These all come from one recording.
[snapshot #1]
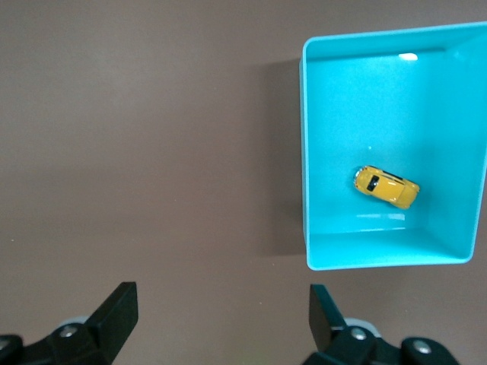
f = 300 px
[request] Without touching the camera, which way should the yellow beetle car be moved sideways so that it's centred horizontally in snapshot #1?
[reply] left
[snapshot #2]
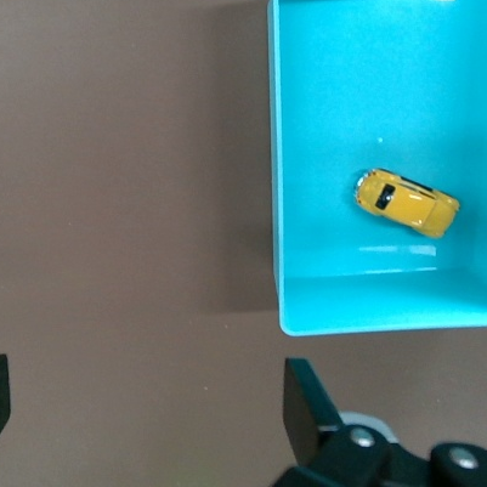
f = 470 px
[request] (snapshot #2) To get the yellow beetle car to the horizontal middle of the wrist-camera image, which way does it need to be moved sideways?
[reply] left
